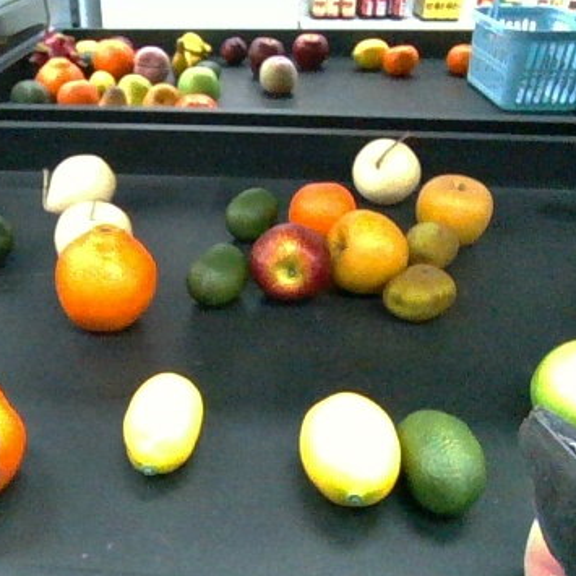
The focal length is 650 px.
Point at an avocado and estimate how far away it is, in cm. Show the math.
Location: (440, 459)
Edges: (430, 409), (457, 514)
Apparent span = √((457 - 430)² + (514 - 409)²) = 108 px
Real span ≈ 7.5 cm
Distance = focal length · real span / apparent span = 650 · 7.5 / 108 = 45.1 cm
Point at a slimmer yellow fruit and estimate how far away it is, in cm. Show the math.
Location: (163, 421)
Edges: (145, 475), (179, 375)
Apparent span = √((179 - 145)² + (475 - 375)²) = 106 px
Real span ≈ 8.3 cm
Distance = focal length · real span / apparent span = 650 · 8.3 / 106 = 50.9 cm
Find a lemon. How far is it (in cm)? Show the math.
Location: (351, 445)
Edges: (350, 391), (350, 507)
Apparent span = 507 - 391 = 116 px
Real span ≈ 8.2 cm
Distance = focal length · real span / apparent span = 650 · 8.2 / 116 = 45.9 cm
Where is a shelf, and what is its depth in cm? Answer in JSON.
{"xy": [232, 533], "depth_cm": 44.2}
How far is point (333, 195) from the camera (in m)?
0.79
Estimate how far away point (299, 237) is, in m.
0.69
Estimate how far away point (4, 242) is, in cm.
76.3
